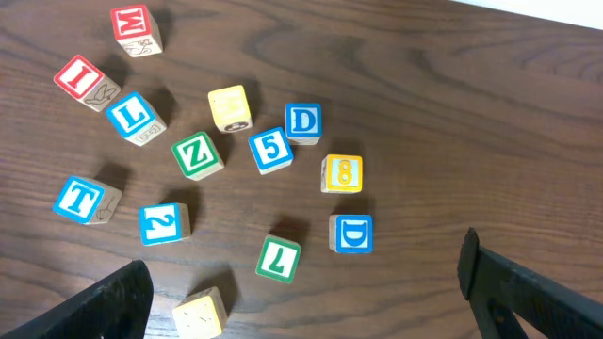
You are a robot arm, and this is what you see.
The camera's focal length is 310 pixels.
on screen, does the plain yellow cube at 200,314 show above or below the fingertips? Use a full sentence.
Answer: In the image, the plain yellow cube at 200,314 is below the fingertips.
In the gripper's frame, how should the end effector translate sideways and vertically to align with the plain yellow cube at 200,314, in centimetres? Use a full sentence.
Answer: To line the gripper up with the plain yellow cube at 200,314 in its own frame, it should move 8 cm to the left and 13 cm down.
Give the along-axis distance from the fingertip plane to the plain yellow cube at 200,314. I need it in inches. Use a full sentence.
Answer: The forward offset of the plain yellow cube at 200,314 from the gripper's fingertips along the gripper's axis is 4 in.
